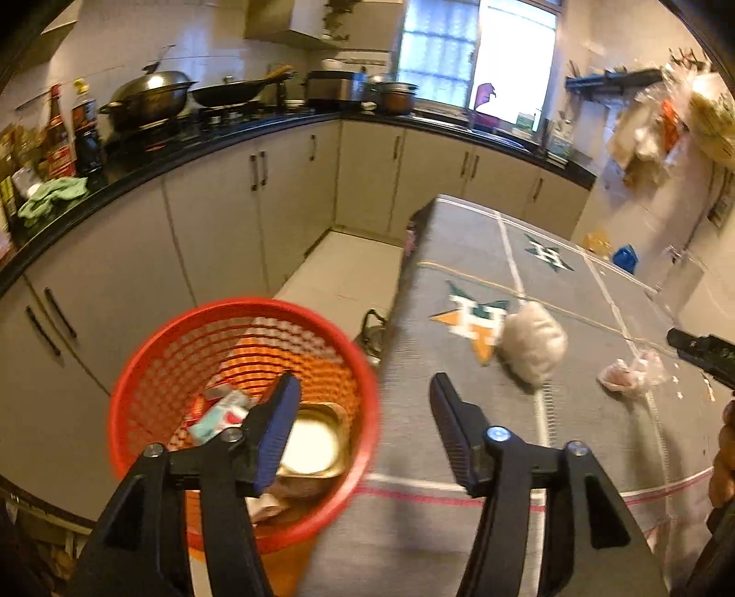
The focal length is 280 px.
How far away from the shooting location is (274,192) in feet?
3.26

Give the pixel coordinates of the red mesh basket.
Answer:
[151, 367]

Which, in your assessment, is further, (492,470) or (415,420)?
(415,420)

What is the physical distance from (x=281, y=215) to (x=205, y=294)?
497 millimetres

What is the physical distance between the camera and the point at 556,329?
193mm

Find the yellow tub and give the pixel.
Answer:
(317, 441)

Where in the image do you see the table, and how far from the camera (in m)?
(459, 528), 0.123 m

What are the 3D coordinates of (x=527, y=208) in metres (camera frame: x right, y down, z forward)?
(0.886, -0.530, 1.294)

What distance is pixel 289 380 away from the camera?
0.11 metres

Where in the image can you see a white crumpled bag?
(533,342)

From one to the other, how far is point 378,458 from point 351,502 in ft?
0.11

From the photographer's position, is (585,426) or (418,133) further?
(418,133)

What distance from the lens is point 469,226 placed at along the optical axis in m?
0.43

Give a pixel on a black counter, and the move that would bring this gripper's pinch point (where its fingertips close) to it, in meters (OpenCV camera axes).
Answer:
(183, 152), offset (-0.443, -0.409, 0.378)

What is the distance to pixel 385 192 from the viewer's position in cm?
152.1

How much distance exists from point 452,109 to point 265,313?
2.02m

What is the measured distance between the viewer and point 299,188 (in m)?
1.18

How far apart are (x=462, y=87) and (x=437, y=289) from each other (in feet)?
6.69

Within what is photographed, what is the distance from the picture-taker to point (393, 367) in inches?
8.28

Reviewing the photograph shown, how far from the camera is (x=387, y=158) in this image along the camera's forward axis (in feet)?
4.54

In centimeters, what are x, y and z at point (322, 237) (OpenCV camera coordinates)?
(-26.0, -41.5, 167.2)

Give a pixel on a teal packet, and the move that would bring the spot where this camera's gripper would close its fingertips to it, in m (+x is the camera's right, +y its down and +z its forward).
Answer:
(215,415), offset (-0.142, 0.070, 0.096)
